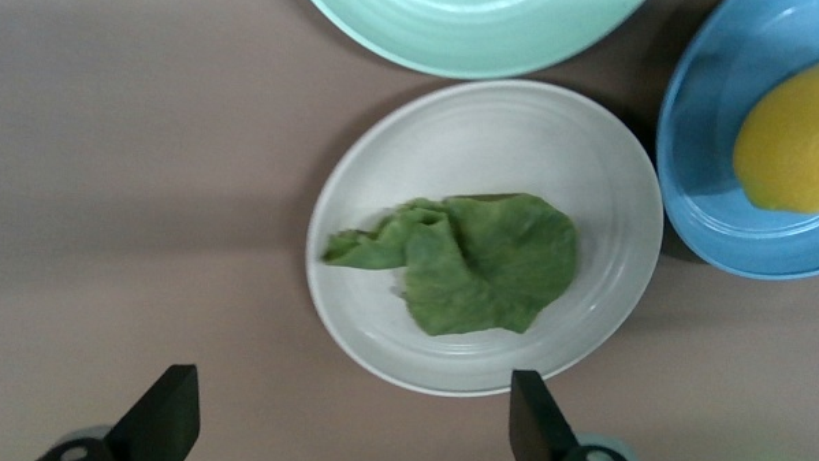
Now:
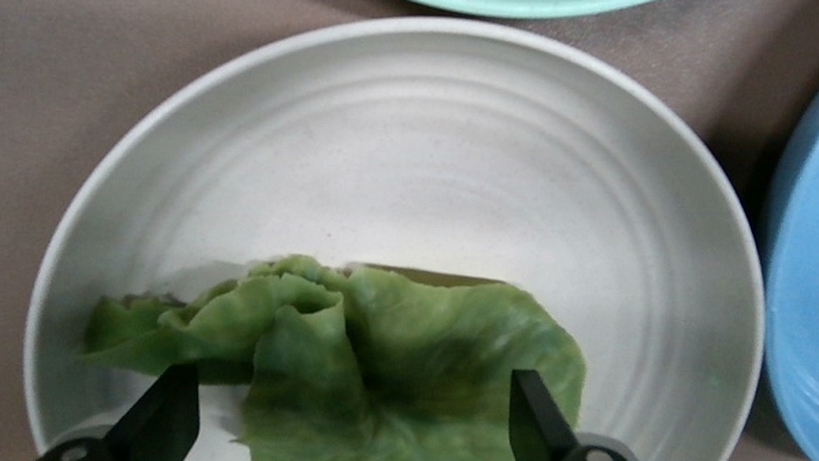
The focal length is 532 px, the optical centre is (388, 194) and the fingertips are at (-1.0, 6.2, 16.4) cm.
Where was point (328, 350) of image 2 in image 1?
[442, 241]
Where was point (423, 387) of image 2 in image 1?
[491, 253]
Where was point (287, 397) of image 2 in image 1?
[424, 268]
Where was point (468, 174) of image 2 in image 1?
[498, 142]
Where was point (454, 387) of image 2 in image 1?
[508, 250]
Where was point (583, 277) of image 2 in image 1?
[567, 183]
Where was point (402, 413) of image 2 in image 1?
[483, 268]
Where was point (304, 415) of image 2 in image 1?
[434, 276]
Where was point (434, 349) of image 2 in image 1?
[494, 233]
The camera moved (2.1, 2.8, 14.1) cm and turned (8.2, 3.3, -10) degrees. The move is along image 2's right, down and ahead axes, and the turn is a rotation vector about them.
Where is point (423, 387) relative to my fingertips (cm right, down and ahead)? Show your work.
Same point in image 1: (491, 253)
Lens distortion: small
With the camera's turn undone = (491, 253) rotated by (-8.2, -3.3, 10) degrees = (443, 345)
Disparity in y = 345 - 387 = -42 px
Pixels from centre = 345 - 194 = 151 px
Depth = (focal length · move down - pixels from centre · move ahead) / disparity = (532 · 2.8 - 151 · 14.1) / (-42) = (1489.6 - 2129.1) / (-42) = -639.5 / (-42) = 15.2 cm
Right of the camera = (x - centre x) · depth / focal length = (423 - 388) · 15.2 / 532 = 1.0 cm
Down from the camera = (y - centre y) · depth / focal length = (387 - 194) · 15.2 / 532 = 5.5 cm
From the fingertips = (right, down, depth) - fingertips = (1.0, 5.5, 15.2) - (-1.0, 6.2, 16.4) = (2.0, -0.7, -1.2) cm
Between the fingers? maybe
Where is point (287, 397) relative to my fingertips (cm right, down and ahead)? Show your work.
Same point in image 1: (424, 268)
Lens distortion: small
With the camera's turn undone = (424, 268) rotated by (-8.2, -3.3, 10) degrees = (373, 350)
Disparity in x = 373 - 287 = 86 px
Pixels from centre = 373 - 388 = -15 px
Depth = (focal length · move right - pixels from centre · move ahead) / disparity = (532 · 2.1 - (-15) · 14.1) / 86 = (1117.2 - (-211.5)) / 86 = 1328.7 / 86 = 15.5 cm
Right of the camera = (x - centre x) · depth / focal length = (287 - 388) · 15.5 / 532 = -2.9 cm
Down from the camera = (y - centre y) · depth / focal length = (397 - 194) · 15.5 / 532 = 5.9 cm
From the fingertips = (right, down, depth) - fingertips = (-2.9, 5.9, 15.5) - (-1.0, 6.2, 16.4) = (-1.9, -0.3, -0.9) cm
Between the fingers? yes
